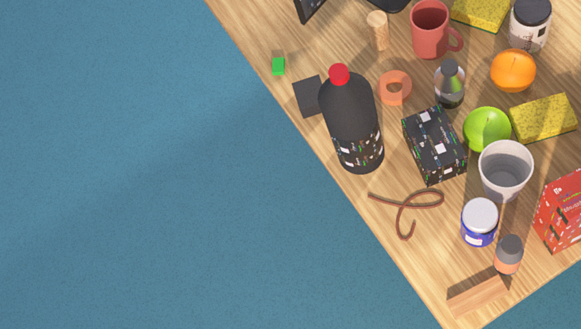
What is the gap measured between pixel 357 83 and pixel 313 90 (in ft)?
0.913

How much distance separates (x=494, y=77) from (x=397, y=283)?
90.2 cm

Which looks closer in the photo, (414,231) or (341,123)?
(341,123)

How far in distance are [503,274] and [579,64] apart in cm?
42.6

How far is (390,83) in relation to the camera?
55.04 inches

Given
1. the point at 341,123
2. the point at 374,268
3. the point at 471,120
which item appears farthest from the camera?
the point at 374,268

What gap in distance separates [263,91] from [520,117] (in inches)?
47.90

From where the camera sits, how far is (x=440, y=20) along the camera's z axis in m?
1.378

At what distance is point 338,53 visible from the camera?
144.7cm

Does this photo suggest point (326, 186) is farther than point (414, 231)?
Yes

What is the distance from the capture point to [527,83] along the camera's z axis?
1.295 meters

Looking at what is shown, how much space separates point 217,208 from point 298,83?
0.949 m

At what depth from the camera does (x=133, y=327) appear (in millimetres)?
2168

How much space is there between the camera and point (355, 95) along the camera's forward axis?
1.106 meters

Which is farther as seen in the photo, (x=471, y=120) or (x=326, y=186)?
(x=326, y=186)

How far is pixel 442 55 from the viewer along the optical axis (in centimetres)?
139.7

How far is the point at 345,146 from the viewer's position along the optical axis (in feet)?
4.016

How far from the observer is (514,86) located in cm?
129.2

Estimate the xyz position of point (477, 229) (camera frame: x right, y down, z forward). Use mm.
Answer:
(301, 104, 1160)

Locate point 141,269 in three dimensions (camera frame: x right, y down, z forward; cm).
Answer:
(-46.0, 32.5, 223.4)

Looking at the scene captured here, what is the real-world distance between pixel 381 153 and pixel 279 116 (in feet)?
3.449

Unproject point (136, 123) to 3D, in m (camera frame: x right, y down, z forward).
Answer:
(-0.521, -0.140, 2.440)

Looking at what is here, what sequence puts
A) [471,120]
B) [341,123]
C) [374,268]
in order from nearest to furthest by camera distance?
[341,123] < [471,120] < [374,268]
